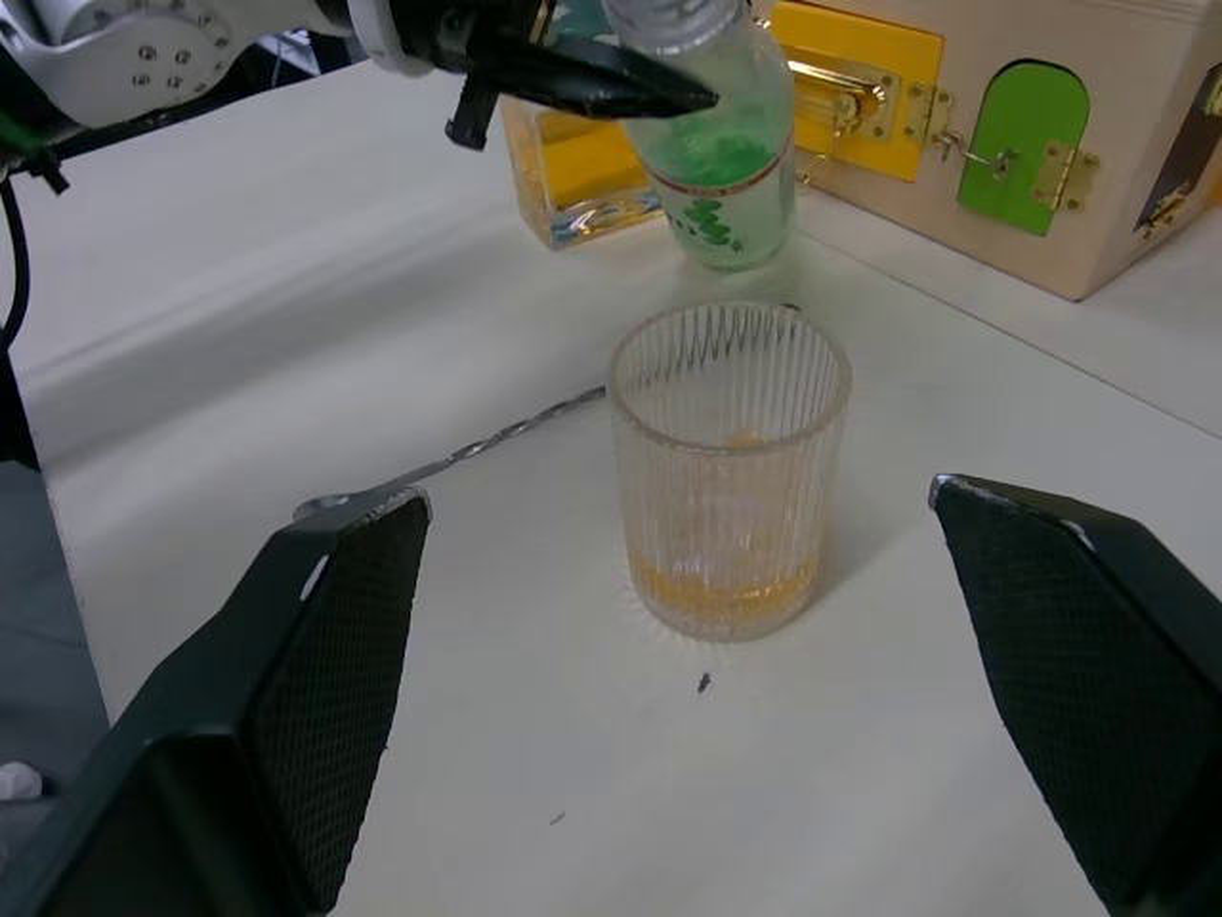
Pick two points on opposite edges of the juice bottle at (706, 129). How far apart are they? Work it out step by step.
Actual size ~ 7.2 cm
Opposite edges: (632, 143), (792, 115)
Apparent size = sqrt((792 - 632)**2 + (143 - 115)**2) = 162 px
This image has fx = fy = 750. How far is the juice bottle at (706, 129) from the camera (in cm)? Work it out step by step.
Distance from the camera = focal length * actual size / apparent size = 750 * 7.2 / 162 = 33.3 cm
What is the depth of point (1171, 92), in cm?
29.2
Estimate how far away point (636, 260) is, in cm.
43.7
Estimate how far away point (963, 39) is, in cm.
34.3
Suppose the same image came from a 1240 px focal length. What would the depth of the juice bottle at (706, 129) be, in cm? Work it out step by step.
Distance from the camera = focal length * actual size / apparent size = 1240 * 7.2 / 162 = 55.1 cm
